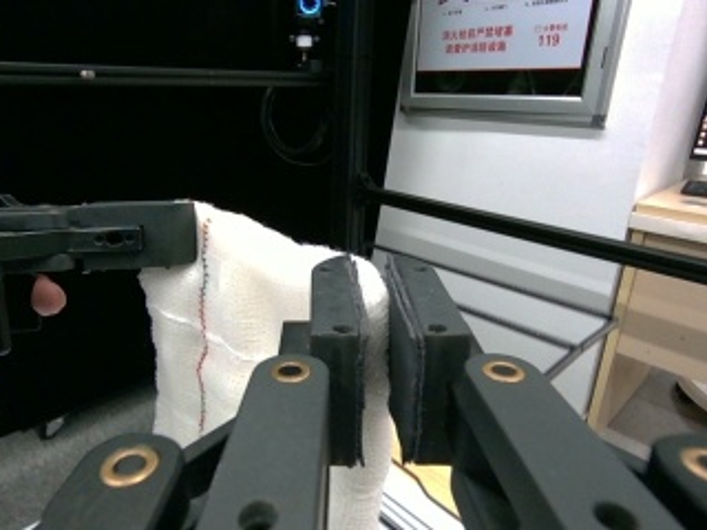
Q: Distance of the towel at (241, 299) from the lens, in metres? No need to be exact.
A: 0.16 m
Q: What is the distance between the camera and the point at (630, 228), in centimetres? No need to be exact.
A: 122 cm
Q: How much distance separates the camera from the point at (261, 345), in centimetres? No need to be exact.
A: 16 cm
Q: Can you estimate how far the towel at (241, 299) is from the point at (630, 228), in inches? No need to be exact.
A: 51 in
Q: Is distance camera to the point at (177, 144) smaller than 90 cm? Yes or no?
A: no
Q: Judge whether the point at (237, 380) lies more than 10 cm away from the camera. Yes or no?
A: yes
